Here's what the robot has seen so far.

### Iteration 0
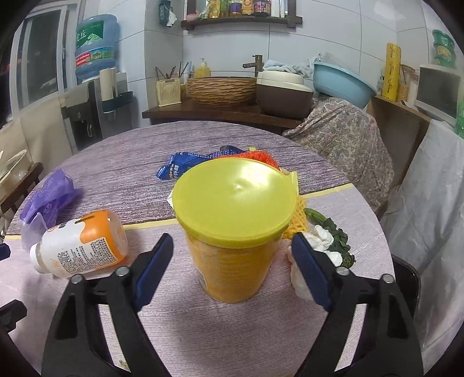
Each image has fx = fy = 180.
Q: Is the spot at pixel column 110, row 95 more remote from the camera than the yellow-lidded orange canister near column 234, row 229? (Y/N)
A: Y.
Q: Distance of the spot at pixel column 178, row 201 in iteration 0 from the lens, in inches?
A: 3.5 inches.

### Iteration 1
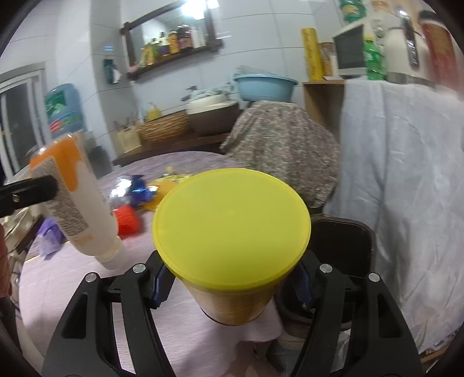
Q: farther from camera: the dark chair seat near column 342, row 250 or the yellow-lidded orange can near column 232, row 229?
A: The dark chair seat.
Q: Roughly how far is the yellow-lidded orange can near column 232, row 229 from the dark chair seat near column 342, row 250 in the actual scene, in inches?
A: 20.7 inches.
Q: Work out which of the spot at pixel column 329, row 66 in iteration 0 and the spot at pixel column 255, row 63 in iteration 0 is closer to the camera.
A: The spot at pixel column 329, row 66 in iteration 0.
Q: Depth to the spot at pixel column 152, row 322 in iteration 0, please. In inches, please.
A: 4.5 inches.

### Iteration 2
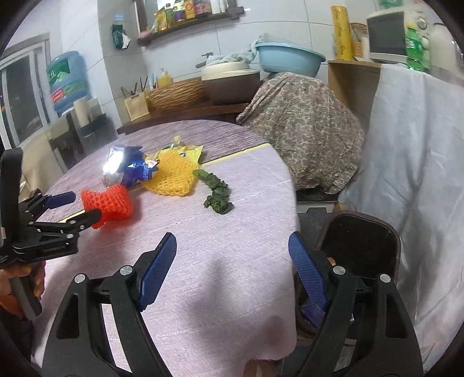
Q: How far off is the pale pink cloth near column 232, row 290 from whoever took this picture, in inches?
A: 5.6 inches.
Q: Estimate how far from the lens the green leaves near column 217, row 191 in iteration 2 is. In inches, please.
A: 9.0 inches.
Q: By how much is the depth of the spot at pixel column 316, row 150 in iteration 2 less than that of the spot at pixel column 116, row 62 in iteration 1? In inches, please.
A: 5.7 inches.
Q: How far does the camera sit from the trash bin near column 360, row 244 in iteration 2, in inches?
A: 14.8 inches.
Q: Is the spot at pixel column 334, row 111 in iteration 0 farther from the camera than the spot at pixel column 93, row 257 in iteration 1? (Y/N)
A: Y.
